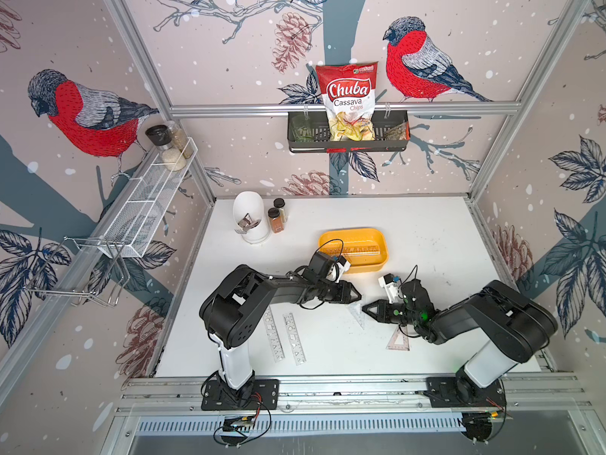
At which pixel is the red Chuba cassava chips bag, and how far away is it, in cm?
(348, 90), 81.7 cm
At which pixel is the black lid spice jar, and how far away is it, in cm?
(160, 135), 78.6 cm
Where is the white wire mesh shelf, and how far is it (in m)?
(150, 194), 0.807 m
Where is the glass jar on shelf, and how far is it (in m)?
(179, 138), 0.863 m
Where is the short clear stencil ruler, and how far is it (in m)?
(296, 344), 0.837 m
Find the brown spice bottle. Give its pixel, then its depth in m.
(277, 221), 1.058 m
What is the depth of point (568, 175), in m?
0.774
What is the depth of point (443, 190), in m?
1.255
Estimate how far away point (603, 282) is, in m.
0.688
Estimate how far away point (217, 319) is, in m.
0.491
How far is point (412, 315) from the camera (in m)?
0.750
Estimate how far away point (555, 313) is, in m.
0.835
